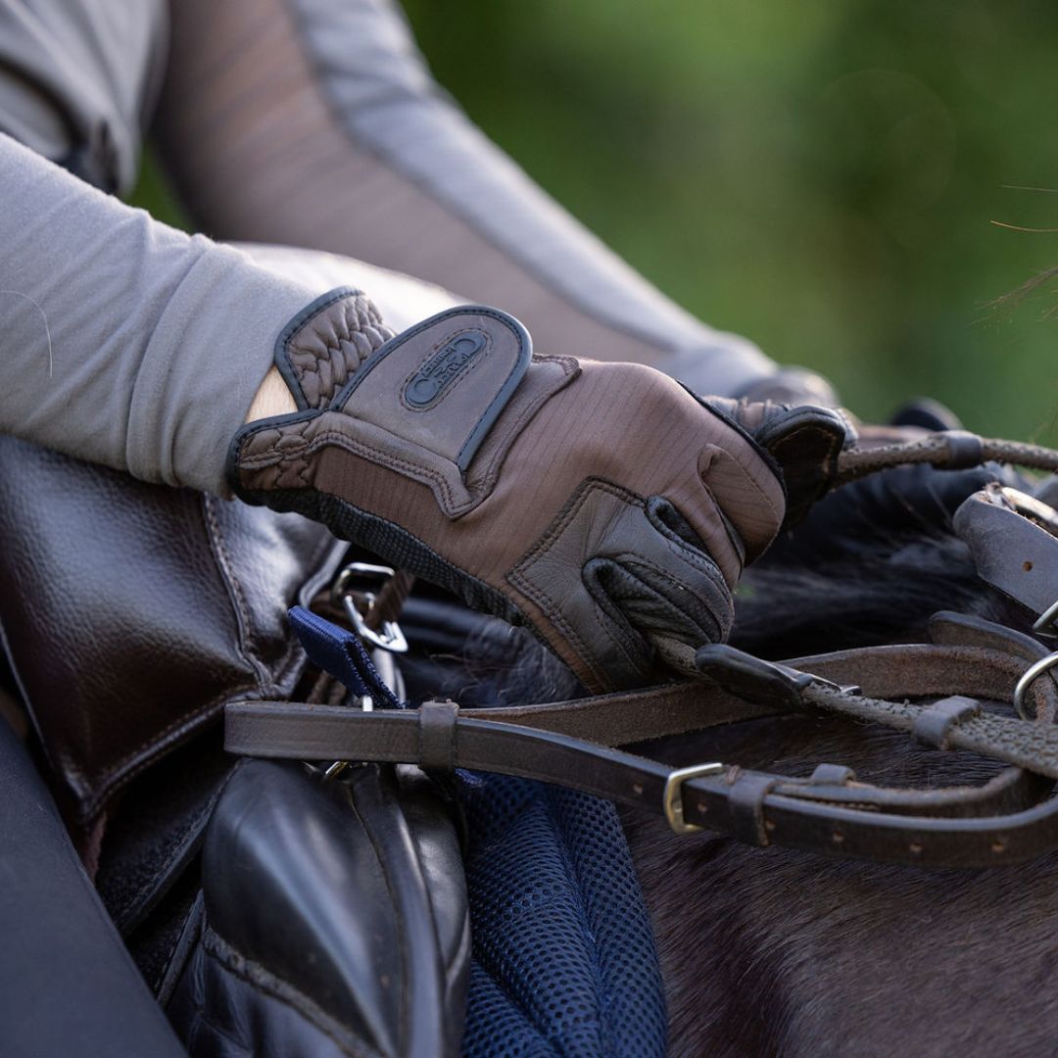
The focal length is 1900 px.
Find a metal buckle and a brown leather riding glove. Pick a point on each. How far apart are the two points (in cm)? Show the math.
Metal buckle: at (364, 606), depth: about 68.1 cm
Brown leather riding glove: at (517, 480), depth: about 60.5 cm
Gap in the image plane: about 7.0 cm
Depth gap = 68.1 - 60.5 = 7.6 cm
Distance = sqrt(gap in the image plane^2 + depth gap^2) = sqrt(7.0^2 + 7.6^2) = 10.3 cm
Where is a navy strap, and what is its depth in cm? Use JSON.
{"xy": [342, 657], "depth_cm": 61.2}
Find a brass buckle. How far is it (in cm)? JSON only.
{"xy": [677, 793], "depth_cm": 57.0}
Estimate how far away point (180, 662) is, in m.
0.639
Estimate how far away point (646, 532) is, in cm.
60.2
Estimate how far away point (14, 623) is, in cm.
64.9
